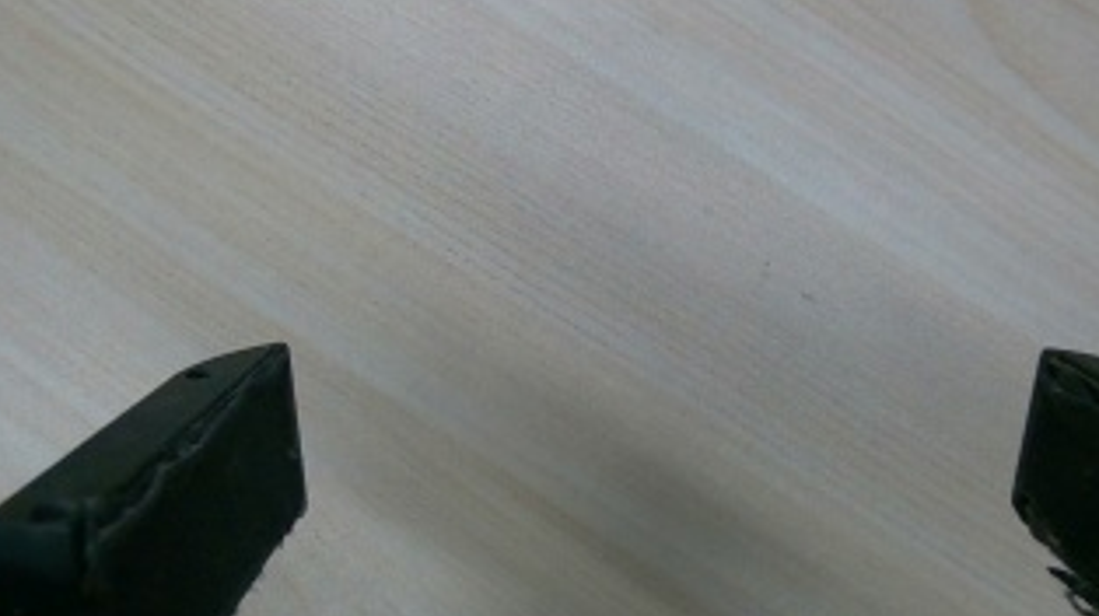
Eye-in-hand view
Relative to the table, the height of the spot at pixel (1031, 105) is 0.0 centimeters.
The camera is 15.4 centimeters above the table.
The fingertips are 4.2 centimeters off the table.
